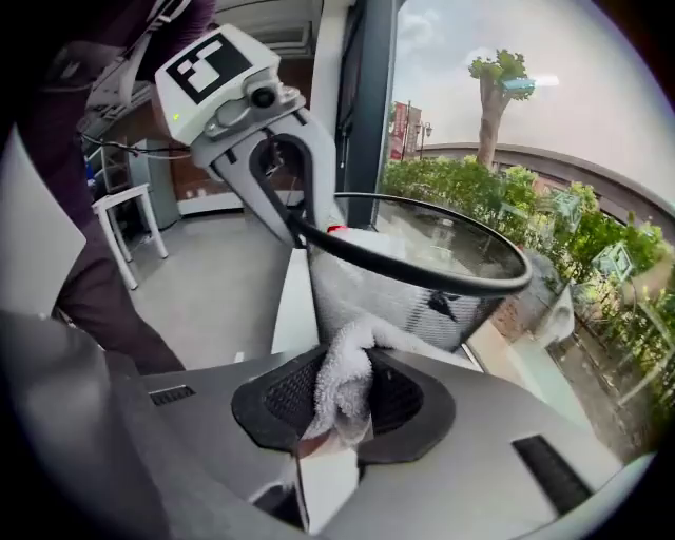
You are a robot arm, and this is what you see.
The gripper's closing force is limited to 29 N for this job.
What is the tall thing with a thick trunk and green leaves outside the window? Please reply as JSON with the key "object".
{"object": "tree"}

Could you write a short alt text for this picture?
A robotic gripper grasps the rim of a mesh basket beside a large window, with a fluffy cloth in the foreground.

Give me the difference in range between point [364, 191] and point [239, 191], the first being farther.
By about 522 millimetres.

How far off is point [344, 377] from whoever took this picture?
Roughly 76 millimetres from the viewpoint.

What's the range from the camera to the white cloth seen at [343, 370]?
Close to 77 millimetres.

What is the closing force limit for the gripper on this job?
The gripper's closing force is limited to 29 N.

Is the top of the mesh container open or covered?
Open at the top

